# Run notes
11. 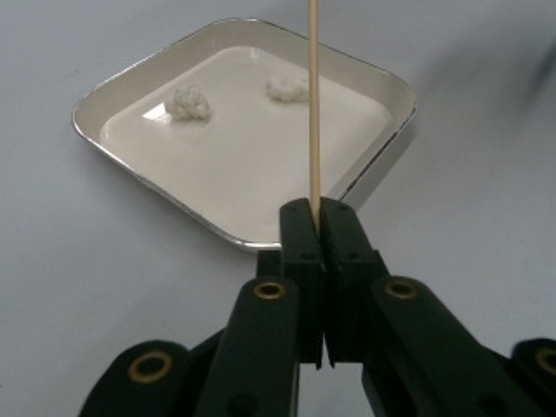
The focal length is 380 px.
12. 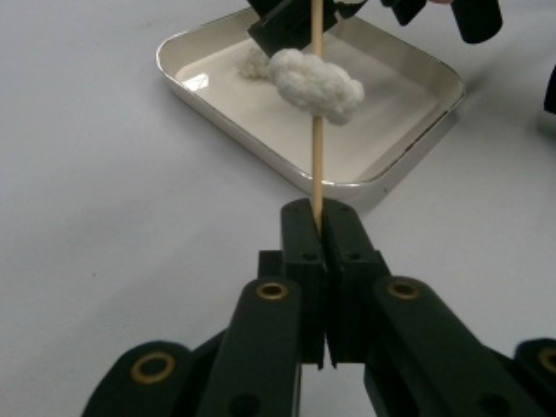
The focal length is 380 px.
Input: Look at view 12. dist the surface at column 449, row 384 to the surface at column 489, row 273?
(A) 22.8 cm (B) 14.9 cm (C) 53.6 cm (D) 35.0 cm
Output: B
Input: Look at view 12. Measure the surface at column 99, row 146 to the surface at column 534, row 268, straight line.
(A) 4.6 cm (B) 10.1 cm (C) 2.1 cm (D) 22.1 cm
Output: D
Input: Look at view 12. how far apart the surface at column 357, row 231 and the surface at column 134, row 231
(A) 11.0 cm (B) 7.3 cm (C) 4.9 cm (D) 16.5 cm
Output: A
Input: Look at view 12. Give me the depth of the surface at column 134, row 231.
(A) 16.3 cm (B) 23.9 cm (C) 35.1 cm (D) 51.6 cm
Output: A
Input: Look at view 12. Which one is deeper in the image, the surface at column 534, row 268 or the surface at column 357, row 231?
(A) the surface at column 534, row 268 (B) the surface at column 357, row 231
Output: A
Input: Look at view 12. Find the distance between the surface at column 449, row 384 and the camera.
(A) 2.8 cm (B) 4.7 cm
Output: B
